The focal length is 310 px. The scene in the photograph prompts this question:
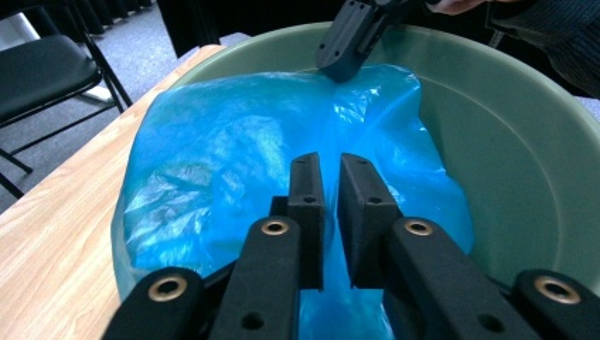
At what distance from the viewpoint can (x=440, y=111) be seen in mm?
219

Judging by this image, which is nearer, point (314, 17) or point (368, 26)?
point (368, 26)

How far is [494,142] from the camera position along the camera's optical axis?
0.190m

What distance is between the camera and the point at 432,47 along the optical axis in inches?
8.08

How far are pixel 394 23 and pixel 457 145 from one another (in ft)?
0.324

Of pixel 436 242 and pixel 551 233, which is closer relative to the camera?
pixel 436 242

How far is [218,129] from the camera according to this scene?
0.418 feet

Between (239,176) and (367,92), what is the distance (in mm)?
90

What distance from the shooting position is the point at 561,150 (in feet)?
0.488

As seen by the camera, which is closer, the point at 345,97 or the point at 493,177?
the point at 345,97

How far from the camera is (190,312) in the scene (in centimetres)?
5.1

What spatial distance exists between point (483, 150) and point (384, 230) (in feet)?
0.526

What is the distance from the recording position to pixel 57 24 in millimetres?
1690

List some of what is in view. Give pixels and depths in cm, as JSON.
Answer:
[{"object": "bag", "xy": [227, 155], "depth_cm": 11.7}, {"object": "tub wall", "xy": [510, 128], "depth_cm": 18.0}]

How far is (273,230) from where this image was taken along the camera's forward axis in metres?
0.071

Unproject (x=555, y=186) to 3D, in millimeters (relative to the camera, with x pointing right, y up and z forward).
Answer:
(124, -8, 149)

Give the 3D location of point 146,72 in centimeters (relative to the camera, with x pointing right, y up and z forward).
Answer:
(-85.8, 54.4, 170.5)

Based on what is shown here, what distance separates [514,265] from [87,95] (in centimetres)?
187.7
